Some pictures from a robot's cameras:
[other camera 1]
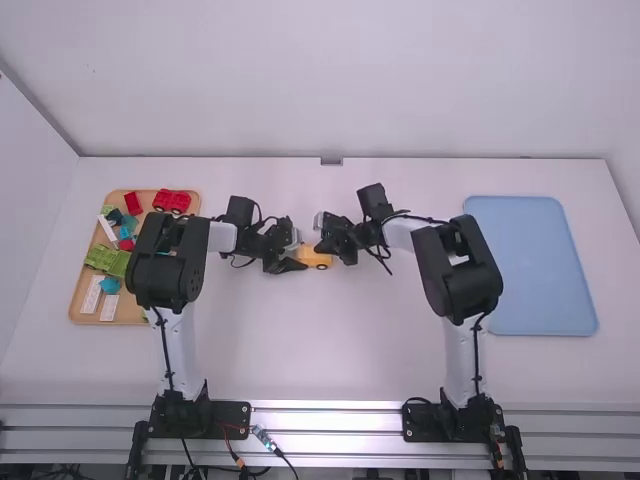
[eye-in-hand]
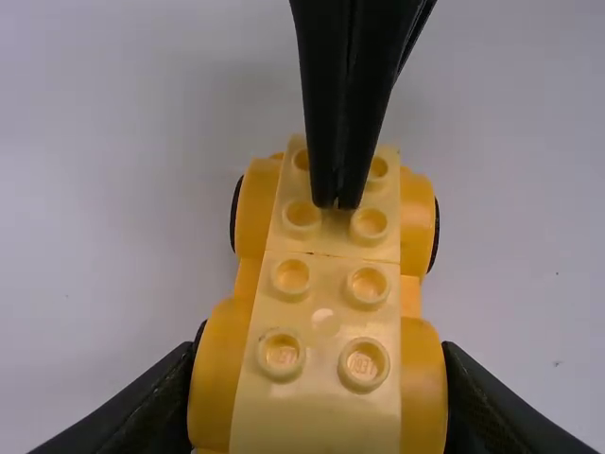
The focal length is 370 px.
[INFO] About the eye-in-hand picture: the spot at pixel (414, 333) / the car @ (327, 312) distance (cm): 2.1
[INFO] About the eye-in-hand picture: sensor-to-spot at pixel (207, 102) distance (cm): 16.8
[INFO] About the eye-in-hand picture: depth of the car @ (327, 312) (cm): 7.6
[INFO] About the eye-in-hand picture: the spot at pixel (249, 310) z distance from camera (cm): 8.4
